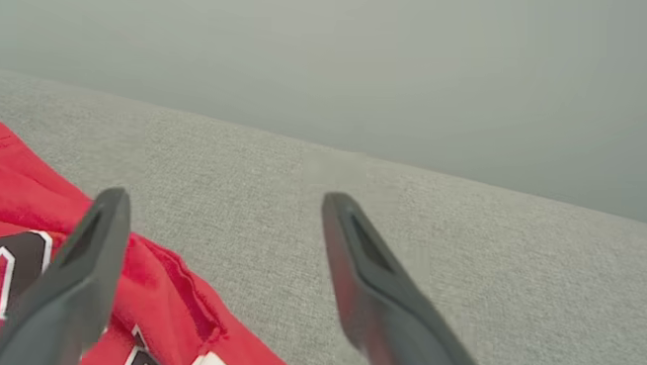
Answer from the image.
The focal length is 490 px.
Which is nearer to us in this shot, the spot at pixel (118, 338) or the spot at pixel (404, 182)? spot at pixel (118, 338)
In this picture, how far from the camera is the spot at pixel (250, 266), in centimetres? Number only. 28.7
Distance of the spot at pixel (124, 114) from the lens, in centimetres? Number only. 41.0
